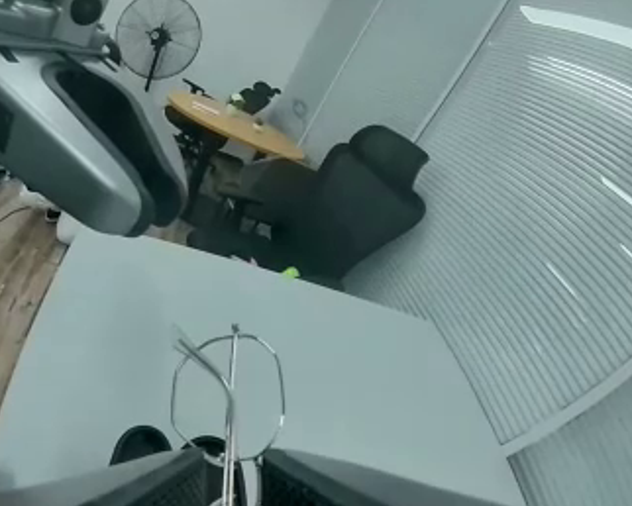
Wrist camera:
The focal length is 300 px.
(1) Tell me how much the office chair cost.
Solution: The photo doesn't show what the office chair cost, so I can't tell.
(2) At what distance from the camera does the spot at 283,99 appear? (in metres)
Solution: 2.706 m from the camera.
(3) Which is more close to camera, the spot at 32,426 or the spot at 373,357?
Solution: Looks like the spot at 32,426.
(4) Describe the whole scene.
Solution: A gripper holds a thin metal wire object over a white table, with part of another robotic device at the upper left. Behind the table are a black office chair, a wooden-topped table and a fan. A ribbed, pale translucent wall or partition runs along the right side.
(5) Which sits in front relative to the camera, the spot at 515,344 or the spot at 230,65?
Solution: That's the spot at 515,344.
(6) How far is the point at 140,448 from where the picture was taken? (in metres)
Solution: Maybe 0.211 m.
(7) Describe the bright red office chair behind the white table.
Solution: The office chair is black, not red.
